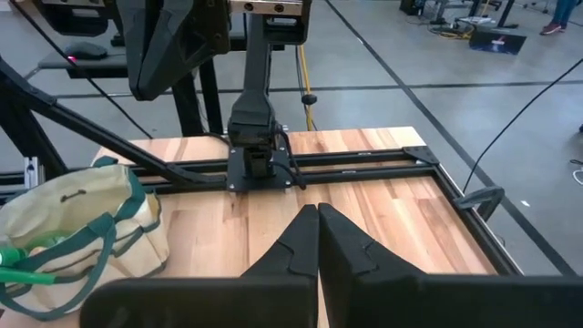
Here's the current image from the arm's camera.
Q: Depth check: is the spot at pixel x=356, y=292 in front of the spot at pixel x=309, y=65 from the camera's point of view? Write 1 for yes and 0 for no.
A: 1
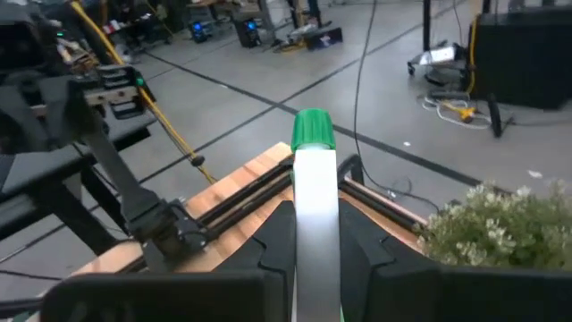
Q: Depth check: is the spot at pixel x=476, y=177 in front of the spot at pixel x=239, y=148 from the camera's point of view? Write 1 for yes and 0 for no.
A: 1
